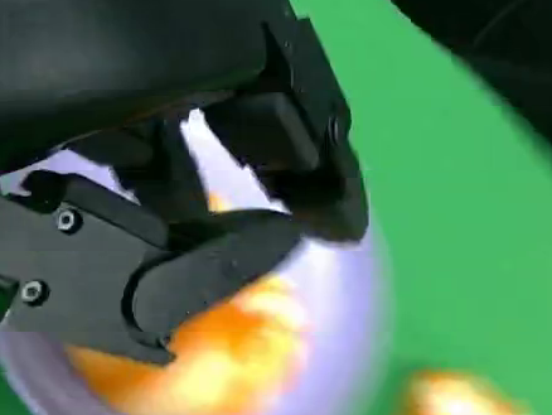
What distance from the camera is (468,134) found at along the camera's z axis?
1.395ft

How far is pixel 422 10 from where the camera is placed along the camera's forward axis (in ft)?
2.412

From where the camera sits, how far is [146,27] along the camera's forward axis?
0.227 feet

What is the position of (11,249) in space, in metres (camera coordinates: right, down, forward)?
(-0.048, 0.008, 0.090)

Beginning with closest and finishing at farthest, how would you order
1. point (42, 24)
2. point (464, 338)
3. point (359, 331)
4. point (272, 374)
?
1. point (42, 24)
2. point (272, 374)
3. point (359, 331)
4. point (464, 338)

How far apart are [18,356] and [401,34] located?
1.236 ft

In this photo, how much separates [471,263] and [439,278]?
0.042 m

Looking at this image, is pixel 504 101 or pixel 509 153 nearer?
pixel 509 153

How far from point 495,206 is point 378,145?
12.8 cm

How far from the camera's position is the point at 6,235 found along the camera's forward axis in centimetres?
8.9

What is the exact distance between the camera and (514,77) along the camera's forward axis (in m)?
0.746

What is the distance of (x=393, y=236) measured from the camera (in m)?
0.330

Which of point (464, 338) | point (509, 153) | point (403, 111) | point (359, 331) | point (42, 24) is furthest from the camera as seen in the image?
point (509, 153)

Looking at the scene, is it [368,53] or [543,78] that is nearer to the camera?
[368,53]

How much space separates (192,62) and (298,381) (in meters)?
0.206

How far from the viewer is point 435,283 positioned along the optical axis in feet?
1.101

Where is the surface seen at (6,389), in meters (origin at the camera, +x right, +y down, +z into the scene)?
(-0.102, 0.069, 0.186)

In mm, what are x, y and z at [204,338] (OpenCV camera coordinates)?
(-28, 52, 194)

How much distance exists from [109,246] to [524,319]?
359 mm

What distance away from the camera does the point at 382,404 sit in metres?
0.275

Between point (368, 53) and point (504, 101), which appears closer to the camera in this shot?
point (368, 53)

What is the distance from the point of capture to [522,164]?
0.456m

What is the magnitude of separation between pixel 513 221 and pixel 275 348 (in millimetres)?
287
